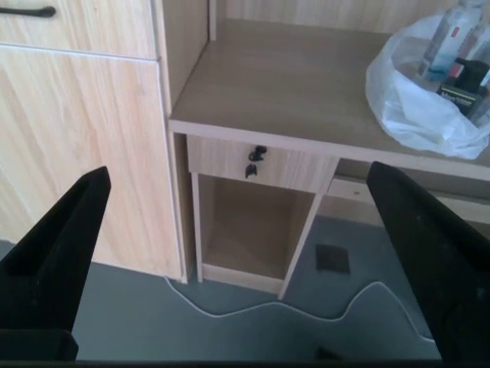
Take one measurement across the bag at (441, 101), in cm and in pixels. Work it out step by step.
Actual span ≈ 24.2 cm
Opposite edges: (385, 45), (486, 146)
Apparent span = √((486 − 385)² + (146 − 45)²) = 143 px
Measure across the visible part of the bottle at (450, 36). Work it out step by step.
Actual span ≈ 5.1 cm
Opposite edges: (437, 28), (462, 43)
Apparent span = √((462 − 437)² + (43 − 28)²) = 29 px
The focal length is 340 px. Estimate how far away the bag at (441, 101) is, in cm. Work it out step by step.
Distance = focal length × actual span / apparent span = 340 × 24.2 / 143 = 57.5 cm
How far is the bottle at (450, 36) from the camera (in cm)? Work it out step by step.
Distance = focal length × actual span / apparent span = 340 × 5.1 / 29 = 59.8 cm
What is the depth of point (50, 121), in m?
0.695
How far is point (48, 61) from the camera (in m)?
0.593
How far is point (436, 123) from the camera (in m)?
0.530
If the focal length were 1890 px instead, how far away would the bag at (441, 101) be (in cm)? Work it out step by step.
Distance = focal length × actual span / apparent span = 1890 × 24.2 / 143 = 319.8 cm
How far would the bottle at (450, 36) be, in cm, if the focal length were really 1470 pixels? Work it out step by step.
Distance = focal length × actual span / apparent span = 1470 × 5.1 / 29 = 258.5 cm
